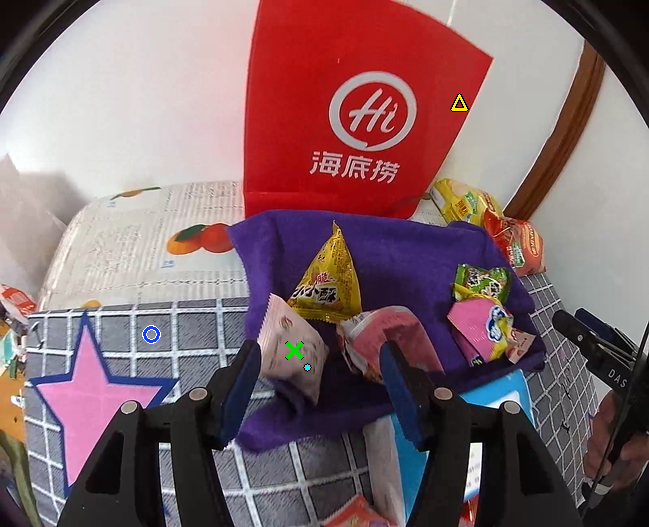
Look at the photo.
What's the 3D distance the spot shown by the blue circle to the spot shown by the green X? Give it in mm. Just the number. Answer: 133
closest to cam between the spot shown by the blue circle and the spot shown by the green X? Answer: spot shown by the green X
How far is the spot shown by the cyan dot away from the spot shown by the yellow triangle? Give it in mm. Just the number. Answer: 281
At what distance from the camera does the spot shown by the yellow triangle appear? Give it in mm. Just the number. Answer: 173
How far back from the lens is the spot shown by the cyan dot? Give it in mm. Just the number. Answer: 158
